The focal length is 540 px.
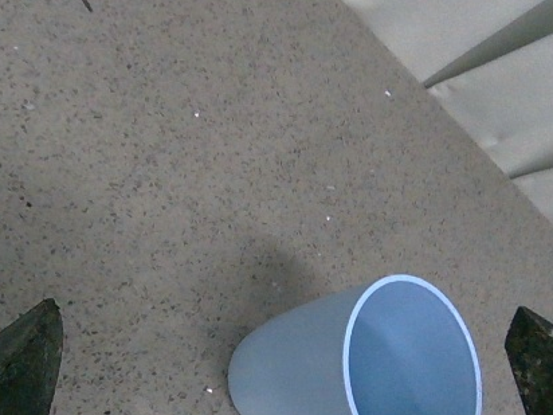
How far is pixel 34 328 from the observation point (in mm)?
86

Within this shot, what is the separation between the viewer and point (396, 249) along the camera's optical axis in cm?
39.1

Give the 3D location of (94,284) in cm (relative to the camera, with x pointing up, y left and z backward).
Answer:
(-3.7, 8.7, -25.0)

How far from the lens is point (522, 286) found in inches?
18.71

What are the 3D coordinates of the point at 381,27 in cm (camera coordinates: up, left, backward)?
(14.6, -8.5, -45.0)

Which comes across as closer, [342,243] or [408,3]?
[342,243]

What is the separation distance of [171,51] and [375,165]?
0.561 feet

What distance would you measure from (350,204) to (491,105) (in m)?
0.176

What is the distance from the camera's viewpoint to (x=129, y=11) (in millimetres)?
312

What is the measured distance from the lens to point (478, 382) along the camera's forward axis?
0.232 m

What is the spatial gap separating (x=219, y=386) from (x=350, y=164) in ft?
0.613

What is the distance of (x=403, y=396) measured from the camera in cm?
25.1

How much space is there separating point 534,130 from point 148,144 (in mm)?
346

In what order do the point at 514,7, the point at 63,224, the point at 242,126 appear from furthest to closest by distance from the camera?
the point at 514,7
the point at 242,126
the point at 63,224

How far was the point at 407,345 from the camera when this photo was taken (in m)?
0.257

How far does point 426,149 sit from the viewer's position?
1.475 feet

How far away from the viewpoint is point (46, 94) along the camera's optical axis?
0.265 m

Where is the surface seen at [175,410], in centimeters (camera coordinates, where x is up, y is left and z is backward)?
(-9.9, 4.9, -25.5)

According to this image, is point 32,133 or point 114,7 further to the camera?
point 114,7

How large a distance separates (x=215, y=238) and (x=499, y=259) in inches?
11.00

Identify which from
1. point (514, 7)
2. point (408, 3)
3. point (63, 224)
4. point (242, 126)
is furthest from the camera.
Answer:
point (408, 3)

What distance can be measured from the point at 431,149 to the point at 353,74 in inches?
3.66

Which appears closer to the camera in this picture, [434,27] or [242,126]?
[242,126]
